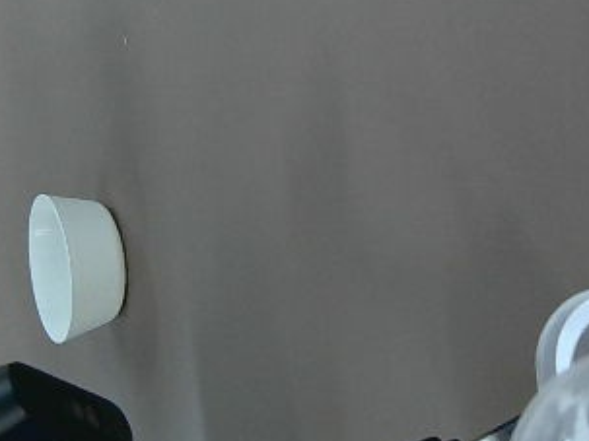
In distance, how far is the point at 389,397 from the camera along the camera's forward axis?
41.5cm

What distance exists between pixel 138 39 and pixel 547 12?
403 millimetres

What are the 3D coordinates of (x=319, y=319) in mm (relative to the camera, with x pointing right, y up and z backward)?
(13, -50, -464)

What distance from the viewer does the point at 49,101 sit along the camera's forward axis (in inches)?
34.08

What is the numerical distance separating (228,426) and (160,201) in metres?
0.164

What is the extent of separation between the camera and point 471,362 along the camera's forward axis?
1.177 feet

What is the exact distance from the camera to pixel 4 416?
0.900 feet

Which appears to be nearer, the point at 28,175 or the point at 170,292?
the point at 170,292

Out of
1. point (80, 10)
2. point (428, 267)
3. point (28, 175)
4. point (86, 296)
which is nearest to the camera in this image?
point (428, 267)

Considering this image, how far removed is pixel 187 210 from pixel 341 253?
0.189 meters

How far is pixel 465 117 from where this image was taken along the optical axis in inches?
13.57

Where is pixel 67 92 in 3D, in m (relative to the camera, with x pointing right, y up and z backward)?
(-0.197, 0.113, -0.812)

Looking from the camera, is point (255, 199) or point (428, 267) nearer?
point (428, 267)

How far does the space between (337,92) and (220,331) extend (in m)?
0.208

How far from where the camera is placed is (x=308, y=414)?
485 millimetres

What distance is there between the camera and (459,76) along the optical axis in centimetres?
34.4

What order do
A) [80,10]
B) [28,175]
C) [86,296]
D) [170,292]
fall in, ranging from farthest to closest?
[28,175], [80,10], [86,296], [170,292]

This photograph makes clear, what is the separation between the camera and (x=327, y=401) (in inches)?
18.37

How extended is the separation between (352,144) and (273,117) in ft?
0.261

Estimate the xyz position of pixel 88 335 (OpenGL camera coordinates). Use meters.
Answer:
(-0.180, -0.101, -0.833)

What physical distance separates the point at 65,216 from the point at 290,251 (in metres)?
0.288

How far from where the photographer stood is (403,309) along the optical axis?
1.304ft
